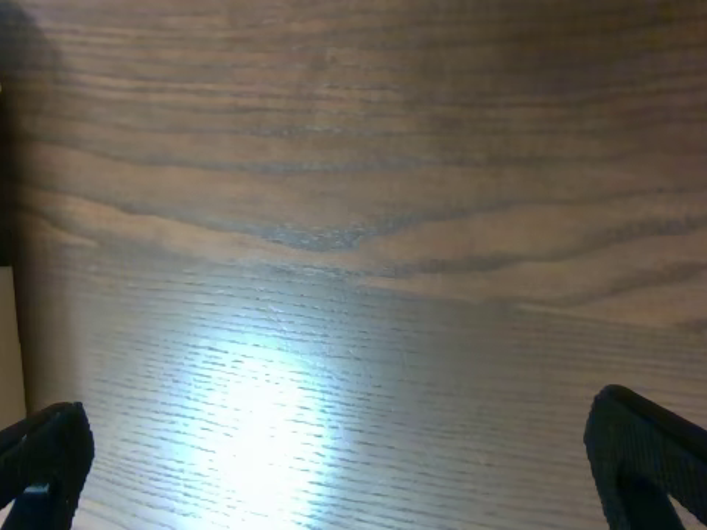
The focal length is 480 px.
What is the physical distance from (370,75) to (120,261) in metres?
0.162

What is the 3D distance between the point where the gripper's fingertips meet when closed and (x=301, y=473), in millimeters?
175

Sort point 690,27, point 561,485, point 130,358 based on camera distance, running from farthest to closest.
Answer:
1. point 130,358
2. point 561,485
3. point 690,27

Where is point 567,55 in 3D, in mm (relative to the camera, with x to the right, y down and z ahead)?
(90, -89, 208)

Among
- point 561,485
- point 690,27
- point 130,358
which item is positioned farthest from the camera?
point 130,358

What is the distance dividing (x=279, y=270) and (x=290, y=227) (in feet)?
0.073

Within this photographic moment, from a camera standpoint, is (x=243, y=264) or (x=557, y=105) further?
(x=243, y=264)

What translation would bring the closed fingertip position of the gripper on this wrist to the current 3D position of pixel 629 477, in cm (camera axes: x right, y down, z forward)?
(5.4, 0.2, -1.0)

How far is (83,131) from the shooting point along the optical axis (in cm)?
24.3

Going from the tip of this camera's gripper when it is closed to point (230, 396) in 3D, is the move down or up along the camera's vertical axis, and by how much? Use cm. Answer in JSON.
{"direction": "down", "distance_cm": 3.6}

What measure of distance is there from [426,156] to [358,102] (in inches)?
1.59

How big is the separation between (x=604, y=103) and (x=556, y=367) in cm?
11.7

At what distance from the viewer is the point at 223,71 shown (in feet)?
0.750

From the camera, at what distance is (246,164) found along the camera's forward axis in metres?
0.233

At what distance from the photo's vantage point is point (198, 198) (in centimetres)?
23.9

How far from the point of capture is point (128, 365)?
0.845 ft

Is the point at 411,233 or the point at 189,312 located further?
the point at 189,312

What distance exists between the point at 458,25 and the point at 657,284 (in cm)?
14.2

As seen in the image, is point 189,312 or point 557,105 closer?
point 557,105

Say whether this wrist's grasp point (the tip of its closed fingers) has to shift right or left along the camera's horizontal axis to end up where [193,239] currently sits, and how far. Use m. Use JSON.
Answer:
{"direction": "left", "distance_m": 0.076}

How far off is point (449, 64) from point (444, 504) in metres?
0.210

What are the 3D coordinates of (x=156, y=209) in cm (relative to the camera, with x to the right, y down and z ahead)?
(-10.3, -2.9, 24.3)

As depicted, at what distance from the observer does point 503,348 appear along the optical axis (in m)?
0.228

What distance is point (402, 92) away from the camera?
0.219 m

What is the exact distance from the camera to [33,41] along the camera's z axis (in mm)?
240

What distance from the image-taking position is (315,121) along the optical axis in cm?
22.6

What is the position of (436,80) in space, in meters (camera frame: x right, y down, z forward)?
(0.037, -0.083, 0.216)
